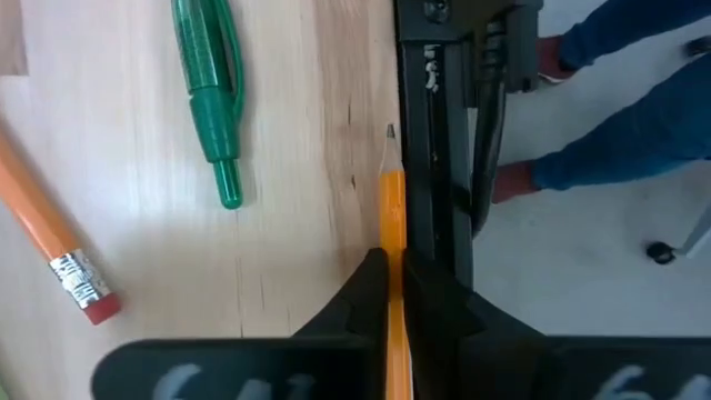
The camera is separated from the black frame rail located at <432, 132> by 98 mm.
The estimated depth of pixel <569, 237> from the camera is 793 mm.
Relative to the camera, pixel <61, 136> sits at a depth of 84 mm.
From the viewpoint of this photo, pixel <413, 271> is 87 mm away.
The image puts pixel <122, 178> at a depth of 87 mm.
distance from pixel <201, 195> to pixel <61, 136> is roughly 34 mm
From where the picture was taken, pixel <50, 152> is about 84 mm away.
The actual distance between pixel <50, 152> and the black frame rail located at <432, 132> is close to 94 mm.
